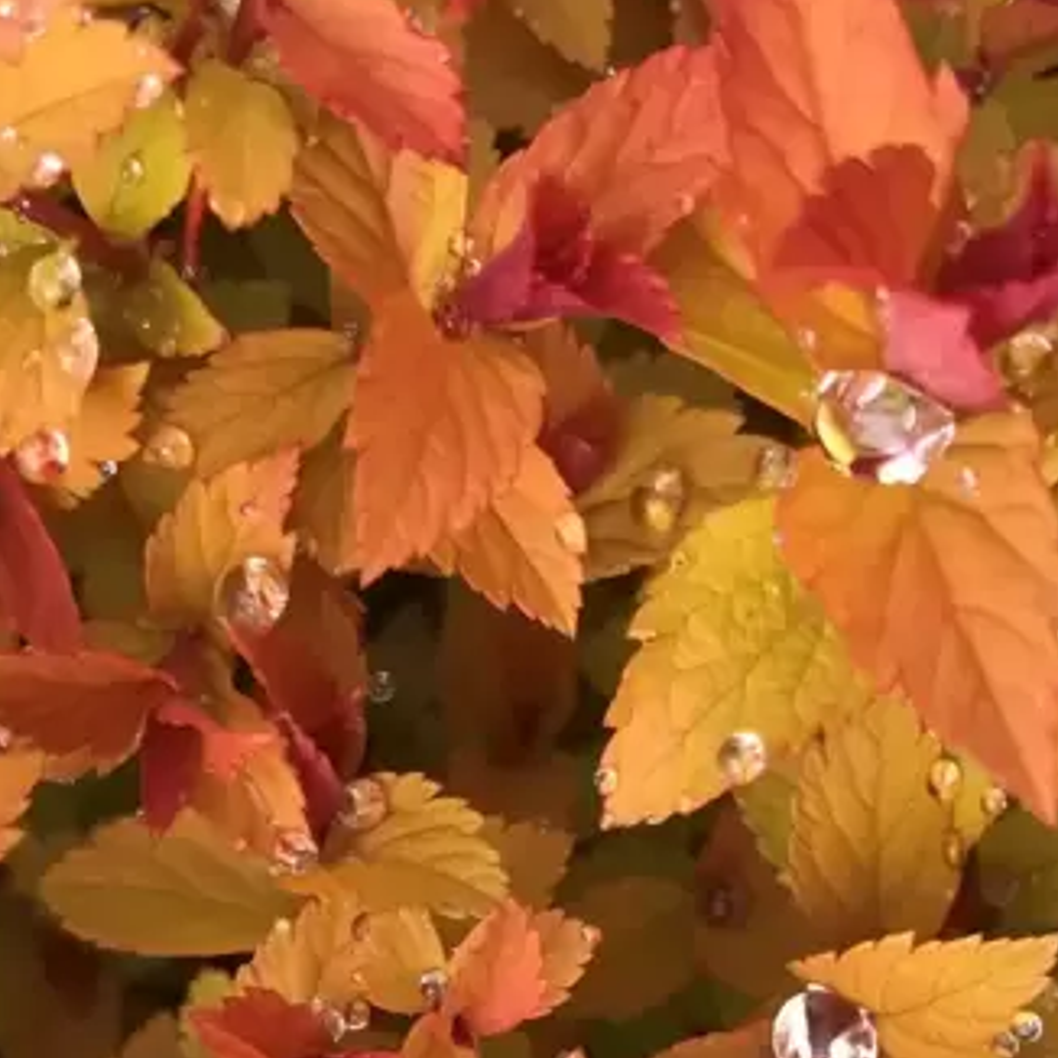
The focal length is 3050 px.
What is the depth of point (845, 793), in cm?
14.8
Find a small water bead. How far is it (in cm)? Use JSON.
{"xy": [881, 426], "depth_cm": 12.7}
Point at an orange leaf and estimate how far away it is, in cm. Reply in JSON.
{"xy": [949, 595], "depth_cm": 12.2}
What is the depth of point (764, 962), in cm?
15.6
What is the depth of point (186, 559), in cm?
14.6
